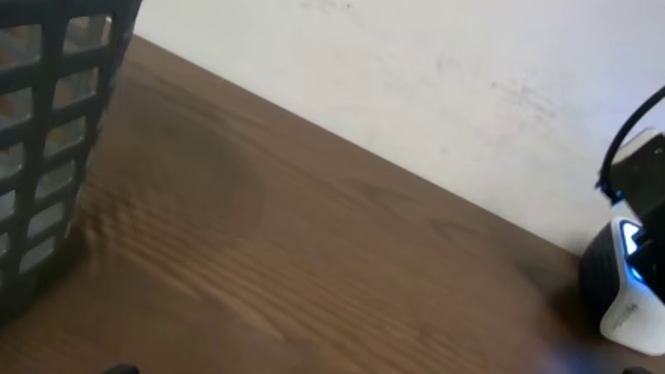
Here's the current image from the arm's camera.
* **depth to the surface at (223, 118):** 0.537 meters
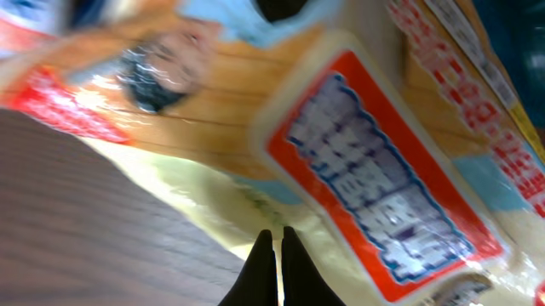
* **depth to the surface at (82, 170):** 0.125 meters
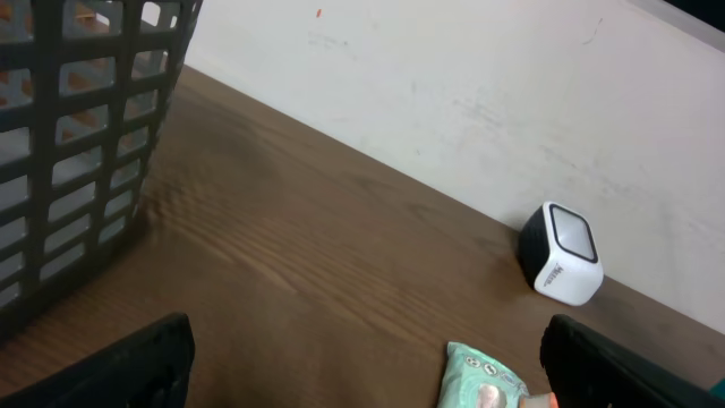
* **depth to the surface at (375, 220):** 0.463 meters
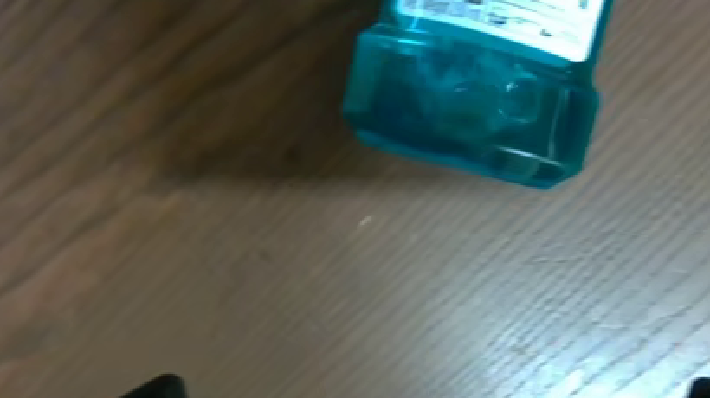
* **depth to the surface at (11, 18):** 0.214 meters
